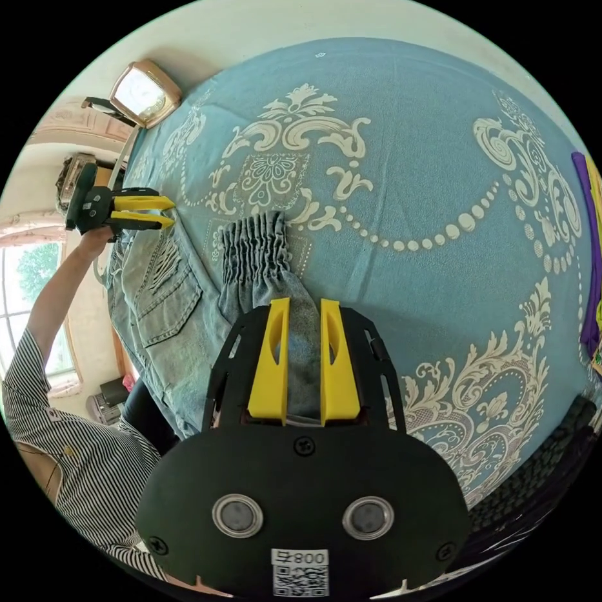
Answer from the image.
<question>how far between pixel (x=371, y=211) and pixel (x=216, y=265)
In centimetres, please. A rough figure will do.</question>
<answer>19 centimetres</answer>
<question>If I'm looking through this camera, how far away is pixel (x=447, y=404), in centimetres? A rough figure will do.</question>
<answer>12 centimetres</answer>
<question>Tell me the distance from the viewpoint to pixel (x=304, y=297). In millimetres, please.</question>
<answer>163 millimetres</answer>
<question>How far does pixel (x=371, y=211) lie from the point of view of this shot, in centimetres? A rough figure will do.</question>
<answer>14 centimetres</answer>
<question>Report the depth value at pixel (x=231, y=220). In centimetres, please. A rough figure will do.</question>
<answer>21 centimetres</answer>
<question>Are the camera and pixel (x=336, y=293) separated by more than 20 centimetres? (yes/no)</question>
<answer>no</answer>
